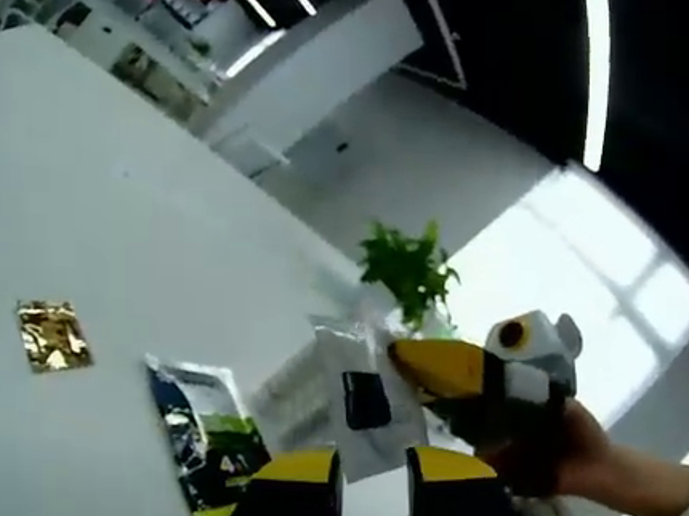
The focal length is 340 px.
Longest visible extent of the silver sachet @ (x=359, y=406)? Use inches. Digits only.
2.6

Tell me the distance between the silver sachet @ (x=359, y=406) and the potted green plant @ (x=406, y=265). Use inches. Digits only.
38.4

Which is nearest the camera out of the potted green plant and the green-and-black sachet @ (x=204, y=438)?
green-and-black sachet

Where along the depth axis is the silver sachet @ (x=359, y=406), counting from the camera? Use inches. Digits only.
4.9

